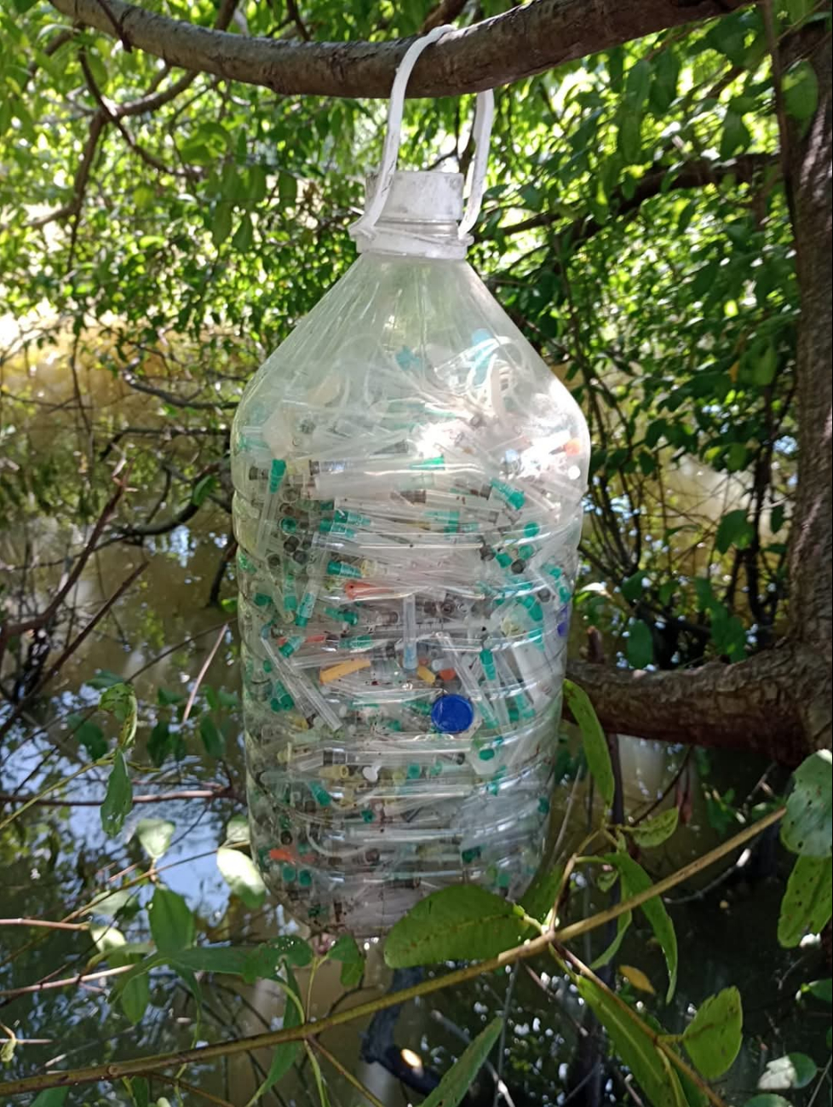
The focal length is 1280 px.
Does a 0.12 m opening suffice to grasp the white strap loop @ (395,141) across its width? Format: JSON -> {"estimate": true}
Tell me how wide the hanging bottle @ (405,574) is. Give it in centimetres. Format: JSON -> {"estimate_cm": 16.8}
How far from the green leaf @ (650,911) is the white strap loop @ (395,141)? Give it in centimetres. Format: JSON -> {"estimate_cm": 35.4}
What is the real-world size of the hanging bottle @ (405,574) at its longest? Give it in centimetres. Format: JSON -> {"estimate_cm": 44.8}
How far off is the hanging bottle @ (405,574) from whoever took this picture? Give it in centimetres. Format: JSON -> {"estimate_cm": 63.0}
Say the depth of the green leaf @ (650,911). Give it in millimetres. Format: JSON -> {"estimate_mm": 550}
